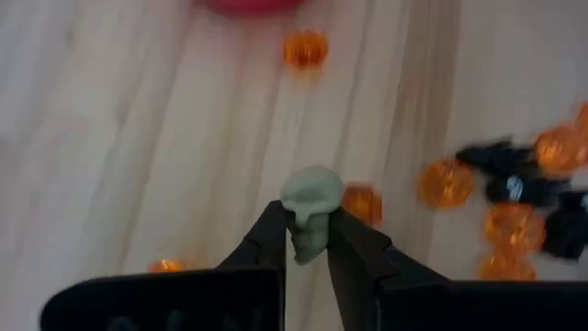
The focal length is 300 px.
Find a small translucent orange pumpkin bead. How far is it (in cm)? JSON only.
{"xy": [505, 267], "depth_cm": 13.2}
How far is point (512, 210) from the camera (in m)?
0.14
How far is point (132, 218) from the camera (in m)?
0.15
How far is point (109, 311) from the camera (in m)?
0.04
